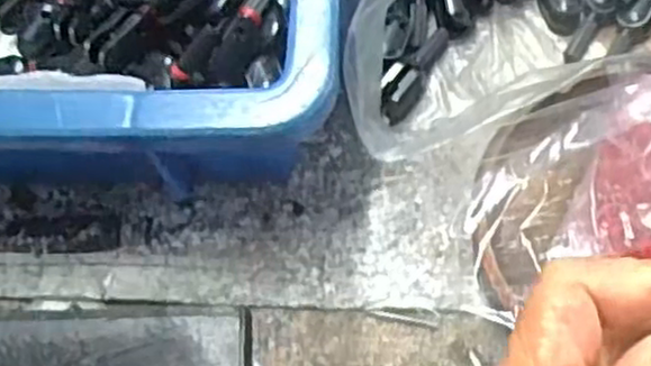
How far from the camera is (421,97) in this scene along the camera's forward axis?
305 mm

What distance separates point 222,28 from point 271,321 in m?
0.099

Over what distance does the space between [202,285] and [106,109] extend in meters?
0.080

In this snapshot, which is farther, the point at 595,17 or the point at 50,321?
the point at 595,17

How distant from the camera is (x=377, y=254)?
0.285 m

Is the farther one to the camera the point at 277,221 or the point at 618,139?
the point at 277,221

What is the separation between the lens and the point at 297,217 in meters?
0.292

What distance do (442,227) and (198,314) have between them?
0.087 metres

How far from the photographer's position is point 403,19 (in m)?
0.309

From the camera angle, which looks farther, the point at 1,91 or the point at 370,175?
the point at 370,175

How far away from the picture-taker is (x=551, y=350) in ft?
0.596

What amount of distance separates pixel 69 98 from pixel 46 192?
83 mm

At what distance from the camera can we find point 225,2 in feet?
0.909

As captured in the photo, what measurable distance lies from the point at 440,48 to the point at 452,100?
0.077 feet

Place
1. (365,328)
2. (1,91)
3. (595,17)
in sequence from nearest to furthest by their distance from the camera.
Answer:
(1,91) < (365,328) < (595,17)

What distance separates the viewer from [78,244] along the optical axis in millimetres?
297

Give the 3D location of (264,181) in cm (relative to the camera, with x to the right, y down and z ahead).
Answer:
(-2.2, -0.1, 30.0)

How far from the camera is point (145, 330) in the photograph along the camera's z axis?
0.270m

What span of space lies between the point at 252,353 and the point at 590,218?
0.118 m

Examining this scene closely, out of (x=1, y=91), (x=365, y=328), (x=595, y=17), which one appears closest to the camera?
(x=1, y=91)

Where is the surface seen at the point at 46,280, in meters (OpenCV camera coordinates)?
(-0.096, 0.033, 0.291)

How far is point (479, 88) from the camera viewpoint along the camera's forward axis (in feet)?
0.995

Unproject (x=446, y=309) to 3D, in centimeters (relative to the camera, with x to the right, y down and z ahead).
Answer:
(4.1, 4.2, 27.4)
